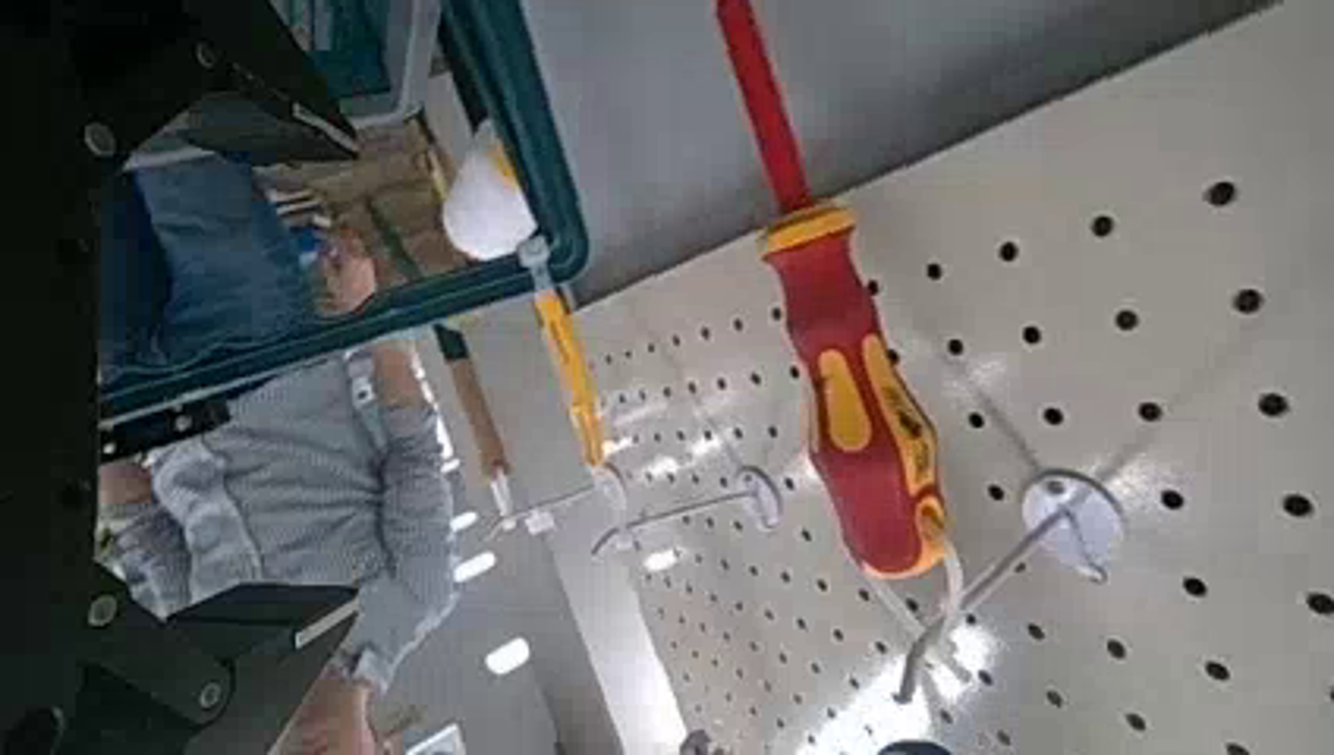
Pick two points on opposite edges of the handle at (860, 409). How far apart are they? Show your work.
Physical size: about 9.5 cm
Edge pixels: (787, 221), (922, 570)
Apparent size = sqrt((922 - 787)^2 + (570 - 221)^2) = 374 px
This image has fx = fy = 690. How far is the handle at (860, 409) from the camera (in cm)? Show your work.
Depth = focal length * physical size / apparent size = 690 * 9.5 / 374 = 17.5 cm
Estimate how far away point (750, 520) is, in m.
0.40
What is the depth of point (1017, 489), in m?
0.25
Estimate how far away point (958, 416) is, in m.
0.26
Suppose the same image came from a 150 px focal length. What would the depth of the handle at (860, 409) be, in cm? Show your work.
Depth = focal length * physical size / apparent size = 150 * 9.5 / 374 = 3.8 cm
